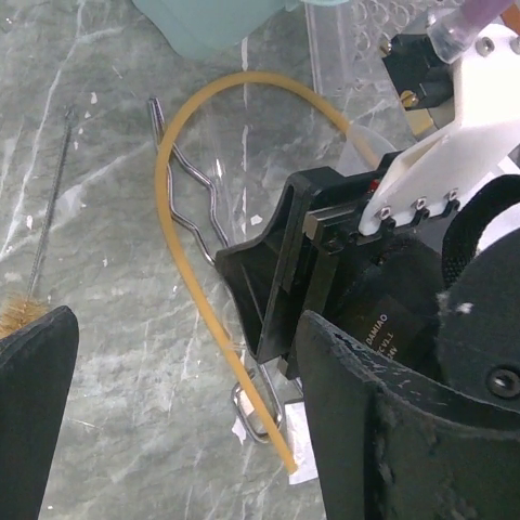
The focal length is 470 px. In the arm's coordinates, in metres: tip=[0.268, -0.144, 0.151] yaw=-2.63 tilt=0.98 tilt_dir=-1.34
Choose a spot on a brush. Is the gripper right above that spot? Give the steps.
Brush: pixel (25, 308)
Spot straight below the gripper: (101, 298)
Offset right in the image ≈ -0.043 m
Offset up in the image ≈ -0.006 m
Image right, in the arm's axes = (cos(yaw), sin(yaw)) = (cos(-2.63), sin(-2.63)) = (-0.872, -0.490)
Image up, in the arm's axes = (-sin(yaw), cos(yaw)) = (0.490, -0.872)
Move = offset right · image right + offset up · image up = -0.043 · (-0.872, -0.490) + (-0.006) · (0.490, -0.872) = (0.035, 0.026) m
Goal = tip + move = (0.268, -0.144) + (0.035, 0.026) = (0.303, -0.118) m
Distance to move = √(0.035² + 0.026²) = 0.044 m
Lined up (within 0.02 m)? 0.044 ≥ 0.02, so no
